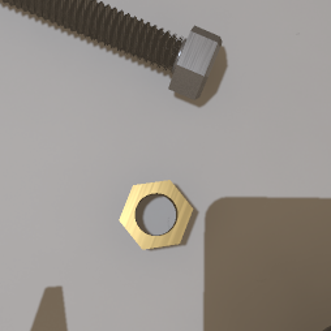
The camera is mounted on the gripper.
The distance from the camera to the surface at (155, 13) is 0.185 m.
The z-distance from the camera to the surface at (221, 248) is 0.178 m.
Going straight from the nut at (179, 204) to the bolt at (99, 22) covers 0.058 m.
The camera sees the nut at (179, 204) at a depth of 0.169 m.
